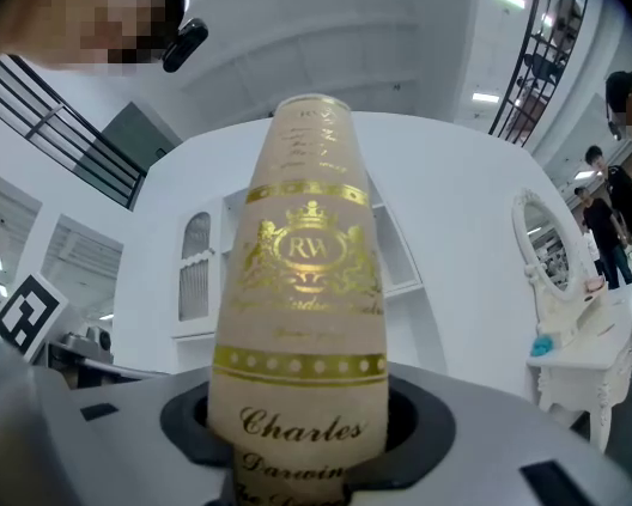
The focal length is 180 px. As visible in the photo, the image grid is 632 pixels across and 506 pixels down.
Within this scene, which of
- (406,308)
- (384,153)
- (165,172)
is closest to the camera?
(406,308)

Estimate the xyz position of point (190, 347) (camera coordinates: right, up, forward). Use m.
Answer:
(-0.526, -0.391, 0.603)

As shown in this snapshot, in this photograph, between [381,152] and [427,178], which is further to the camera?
[381,152]

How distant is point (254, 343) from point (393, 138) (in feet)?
4.984

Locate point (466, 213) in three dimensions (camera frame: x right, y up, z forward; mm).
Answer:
(777, 217, 787)

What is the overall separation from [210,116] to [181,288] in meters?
3.750

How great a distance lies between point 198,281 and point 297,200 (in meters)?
0.788

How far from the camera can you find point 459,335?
1.725 ft

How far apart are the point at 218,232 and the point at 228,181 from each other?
65.8 centimetres

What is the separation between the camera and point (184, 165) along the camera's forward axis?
1629mm

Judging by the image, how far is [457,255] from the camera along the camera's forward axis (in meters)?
0.704

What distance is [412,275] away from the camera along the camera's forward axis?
0.543 m

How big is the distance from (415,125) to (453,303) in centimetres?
139.1

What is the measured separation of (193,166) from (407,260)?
2.014m

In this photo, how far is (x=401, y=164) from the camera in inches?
40.04

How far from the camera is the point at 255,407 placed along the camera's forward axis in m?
0.044

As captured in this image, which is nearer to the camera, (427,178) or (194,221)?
(194,221)

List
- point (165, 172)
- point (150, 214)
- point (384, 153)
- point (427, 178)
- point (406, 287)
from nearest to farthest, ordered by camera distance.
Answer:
1. point (406, 287)
2. point (427, 178)
3. point (384, 153)
4. point (150, 214)
5. point (165, 172)

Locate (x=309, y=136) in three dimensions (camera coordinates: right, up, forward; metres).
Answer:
(-0.003, 0.061, 0.087)

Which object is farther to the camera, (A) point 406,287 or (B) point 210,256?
(B) point 210,256

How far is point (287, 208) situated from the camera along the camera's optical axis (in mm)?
66

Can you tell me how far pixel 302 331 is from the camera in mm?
51

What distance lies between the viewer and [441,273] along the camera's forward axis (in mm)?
683
